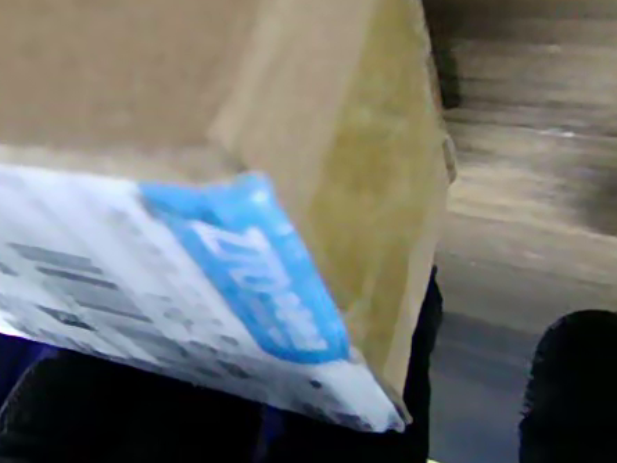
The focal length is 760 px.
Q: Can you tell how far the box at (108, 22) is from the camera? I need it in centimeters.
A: Roughly 6.1 cm.
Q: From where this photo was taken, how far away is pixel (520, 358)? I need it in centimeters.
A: Roughly 24.0 cm.
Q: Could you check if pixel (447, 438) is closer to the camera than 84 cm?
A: Yes.
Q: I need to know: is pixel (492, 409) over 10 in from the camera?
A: Yes.
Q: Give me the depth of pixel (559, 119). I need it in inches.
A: Roughly 4.9 in.
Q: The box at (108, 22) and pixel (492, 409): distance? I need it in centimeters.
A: Roughly 27.0 cm.
